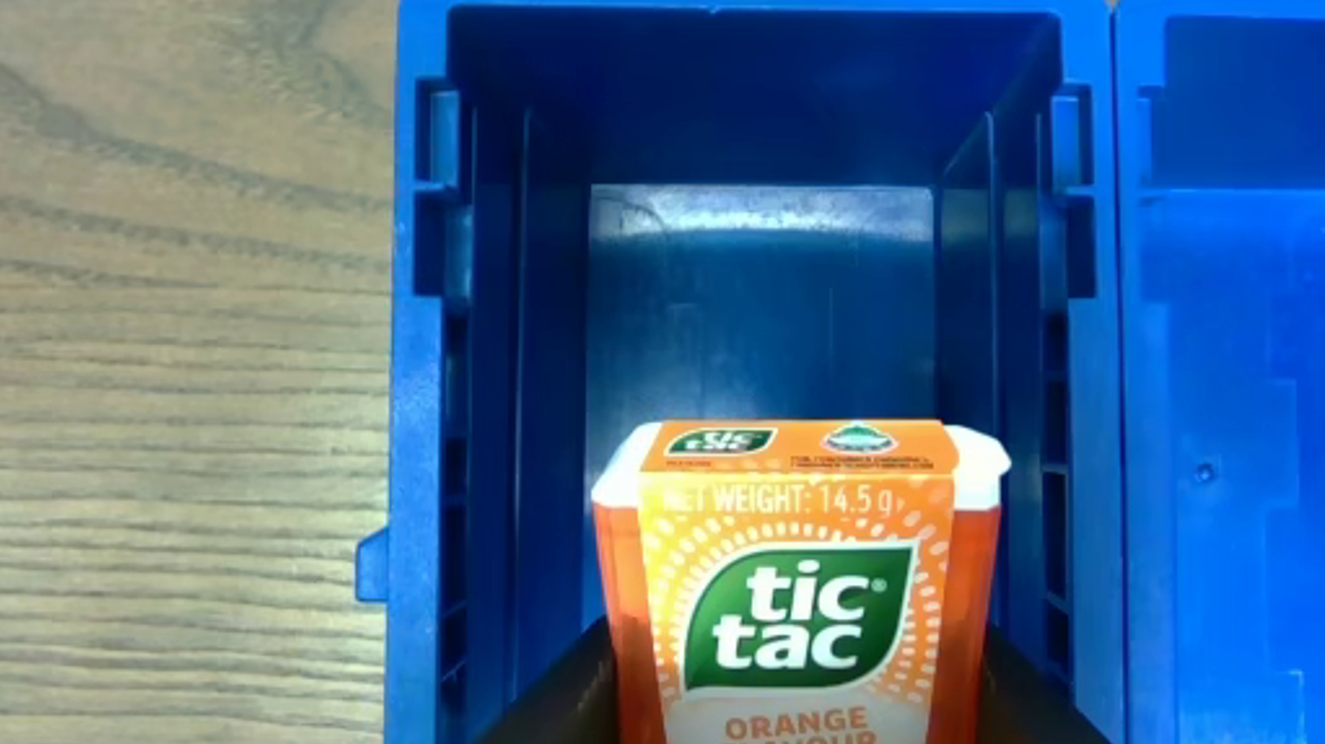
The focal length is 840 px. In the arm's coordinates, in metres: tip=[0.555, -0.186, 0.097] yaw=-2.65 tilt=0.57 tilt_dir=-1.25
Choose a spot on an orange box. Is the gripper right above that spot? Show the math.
Orange box: at (794, 532)
Spot straight below the gripper: (783, 673)
Gap right in the picture ≈ 0.000 m
Gap up in the picture ≈ 0.018 m
Picture right, in the arm's axes = (cos(yaw), sin(yaw)) = (cos(-2.65), sin(-2.65)) = (-0.882, -0.472)
Picture up, in the arm's axes = (-sin(yaw), cos(yaw)) = (0.472, -0.882)
Move = gap right × picture right + gap up × picture up = 0.000 × (-0.882, -0.472) + 0.018 × (0.472, -0.882) = (0.008, -0.016) m
Goal = tip + move = (0.555, -0.186) + (0.008, -0.016) = (0.563, -0.202) m
Length of the move = √(0.008² + (-0.016)²) = 0.018 m
Lined up (within 0.02 m)? 0.018 < 0.02, so yes
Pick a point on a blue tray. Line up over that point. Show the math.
Blue tray: at (773, 206)
Spot straight below the gripper: (783, 673)
Gap right in the picture ≈ 0.000 m
Gap up in the picture ≈ 0.081 m
Picture right, in the arm's axes = (cos(yaw), sin(yaw)) = (cos(-2.65), sin(-2.65)) = (-0.882, -0.472)
Picture up, in the arm's axes = (-sin(yaw), cos(yaw)) = (0.472, -0.882)
Move = gap right × picture right + gap up × picture up = 0.000 × (-0.882, -0.472) + 0.081 × (0.472, -0.882) = (0.038, -0.071) m
Goal = tip + move = (0.555, -0.186) + (0.038, -0.071) = (0.593, -0.257) m
Length of the move = √(0.038² + (-0.071)²) = 0.081 m
Lined up before the move (within 0.02 m)? 0.081 ≥ 0.02, so no
